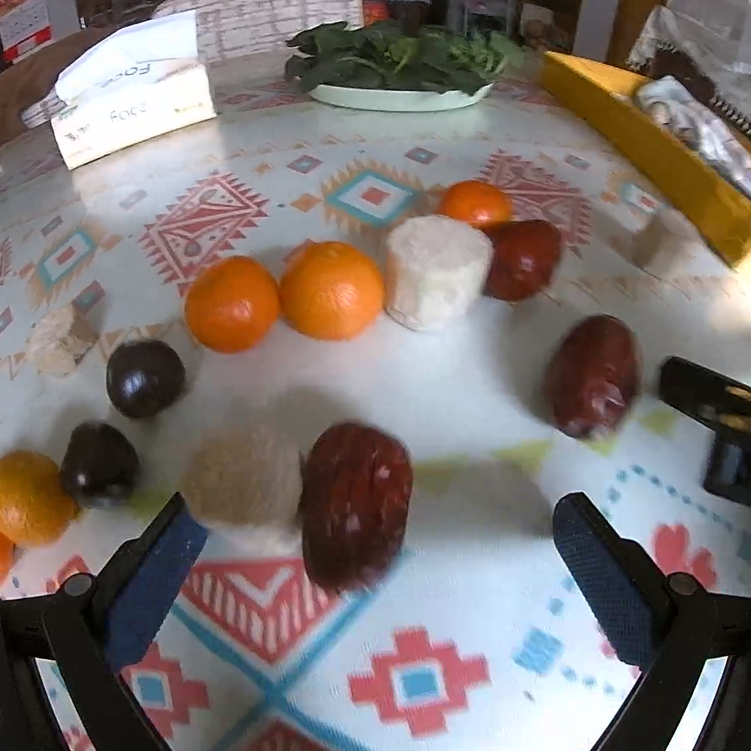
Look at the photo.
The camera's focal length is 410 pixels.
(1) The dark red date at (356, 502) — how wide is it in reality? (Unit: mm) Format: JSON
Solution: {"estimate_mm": 26}
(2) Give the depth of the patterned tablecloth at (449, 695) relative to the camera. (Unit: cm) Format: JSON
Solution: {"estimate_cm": 8.7}
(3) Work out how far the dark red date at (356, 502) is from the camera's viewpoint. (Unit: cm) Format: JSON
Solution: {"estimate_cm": 9.1}
